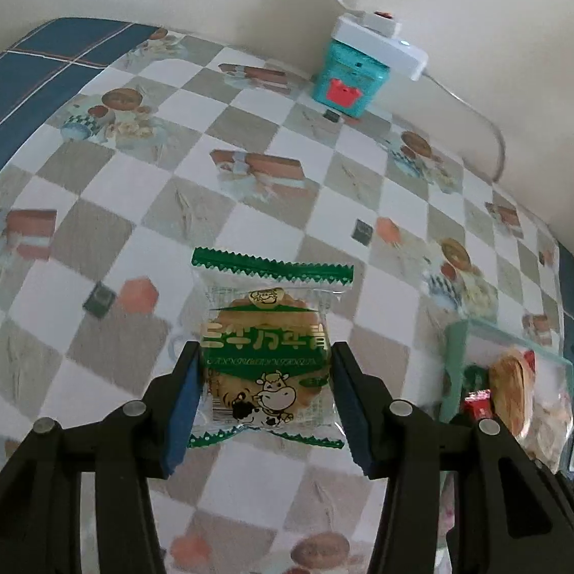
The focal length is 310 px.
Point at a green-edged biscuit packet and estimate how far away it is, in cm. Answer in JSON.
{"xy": [263, 332], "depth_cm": 11.0}
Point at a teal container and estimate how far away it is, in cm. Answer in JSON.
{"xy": [351, 77], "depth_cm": 31.3}
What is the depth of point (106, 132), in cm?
27.4
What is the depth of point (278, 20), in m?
0.334
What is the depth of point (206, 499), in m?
0.177
